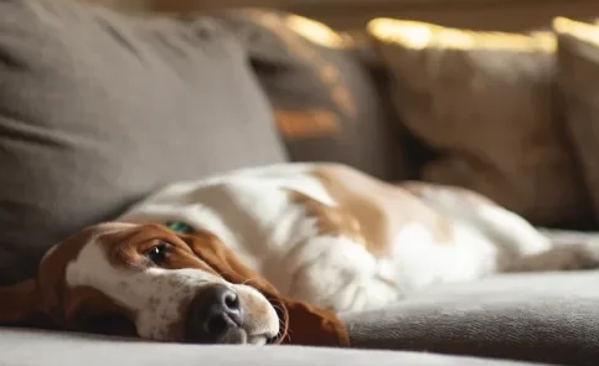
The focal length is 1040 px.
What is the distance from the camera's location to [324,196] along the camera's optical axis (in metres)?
1.69

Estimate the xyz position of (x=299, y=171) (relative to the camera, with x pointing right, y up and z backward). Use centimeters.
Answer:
(0, 2, -180)

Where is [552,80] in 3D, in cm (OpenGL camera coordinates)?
(57, 23, -238)

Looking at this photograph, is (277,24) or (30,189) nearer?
(30,189)

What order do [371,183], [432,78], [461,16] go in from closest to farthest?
[371,183] → [432,78] → [461,16]

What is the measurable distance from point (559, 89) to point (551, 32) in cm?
34

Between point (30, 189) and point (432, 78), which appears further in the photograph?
point (432, 78)

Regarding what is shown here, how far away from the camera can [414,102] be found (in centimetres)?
243

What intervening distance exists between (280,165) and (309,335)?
740mm

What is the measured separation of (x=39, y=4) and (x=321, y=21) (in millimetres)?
1940

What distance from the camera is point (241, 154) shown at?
1.89 m

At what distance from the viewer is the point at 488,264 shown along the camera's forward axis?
1.95 metres

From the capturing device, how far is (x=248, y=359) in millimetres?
932

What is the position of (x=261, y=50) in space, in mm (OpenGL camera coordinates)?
(-85, 294, -2306)

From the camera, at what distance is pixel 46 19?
157 cm

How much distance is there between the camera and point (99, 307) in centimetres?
120

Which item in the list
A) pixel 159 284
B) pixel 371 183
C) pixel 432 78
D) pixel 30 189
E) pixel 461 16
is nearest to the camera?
pixel 159 284

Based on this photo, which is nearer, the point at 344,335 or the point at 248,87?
the point at 344,335

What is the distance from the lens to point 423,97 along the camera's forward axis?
7.93 ft

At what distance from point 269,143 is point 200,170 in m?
0.32

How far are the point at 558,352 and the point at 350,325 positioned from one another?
0.28m

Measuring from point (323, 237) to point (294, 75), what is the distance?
0.81 m

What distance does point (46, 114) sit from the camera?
4.86 ft
